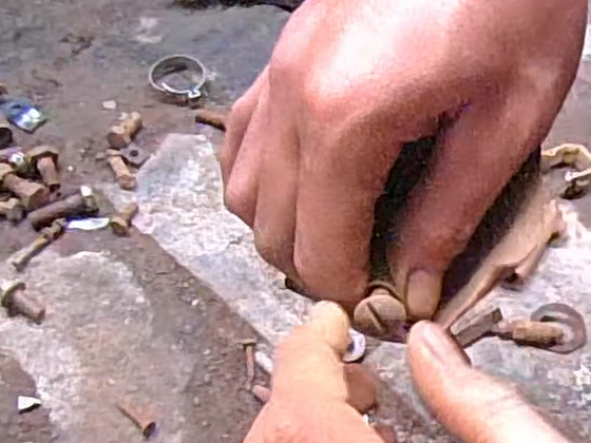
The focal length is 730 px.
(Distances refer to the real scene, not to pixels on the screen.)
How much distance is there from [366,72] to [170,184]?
0.29 meters

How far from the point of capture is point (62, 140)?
46.2cm

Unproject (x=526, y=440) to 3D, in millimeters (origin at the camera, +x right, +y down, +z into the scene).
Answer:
(51, 49, 164)

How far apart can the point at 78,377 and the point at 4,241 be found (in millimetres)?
99

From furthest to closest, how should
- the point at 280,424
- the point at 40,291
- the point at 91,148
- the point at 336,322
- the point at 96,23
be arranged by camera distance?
the point at 96,23 > the point at 91,148 > the point at 40,291 > the point at 336,322 > the point at 280,424

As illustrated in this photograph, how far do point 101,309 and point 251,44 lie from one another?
22.2cm

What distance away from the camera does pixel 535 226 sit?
184 millimetres

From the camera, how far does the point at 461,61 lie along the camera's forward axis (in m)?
0.17

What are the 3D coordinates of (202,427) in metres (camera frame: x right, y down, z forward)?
(-0.045, 0.099, 0.352)

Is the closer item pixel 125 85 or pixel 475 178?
pixel 475 178

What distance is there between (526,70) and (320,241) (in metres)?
0.06

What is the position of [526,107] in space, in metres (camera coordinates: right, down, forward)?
(0.055, -0.028, 0.177)

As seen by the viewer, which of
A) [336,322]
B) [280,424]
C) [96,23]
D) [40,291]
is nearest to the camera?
[280,424]

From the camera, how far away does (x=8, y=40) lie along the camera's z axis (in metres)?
0.52

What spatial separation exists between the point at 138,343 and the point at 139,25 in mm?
260

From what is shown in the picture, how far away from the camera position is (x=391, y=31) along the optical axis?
0.17 meters

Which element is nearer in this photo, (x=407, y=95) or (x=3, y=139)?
(x=407, y=95)

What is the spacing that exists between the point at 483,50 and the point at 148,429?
0.822 ft

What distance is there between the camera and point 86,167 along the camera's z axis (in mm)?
449

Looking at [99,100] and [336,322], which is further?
[99,100]

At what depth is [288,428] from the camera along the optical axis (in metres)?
0.15

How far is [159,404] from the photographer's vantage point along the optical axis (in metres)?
0.36

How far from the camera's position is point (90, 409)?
355 millimetres
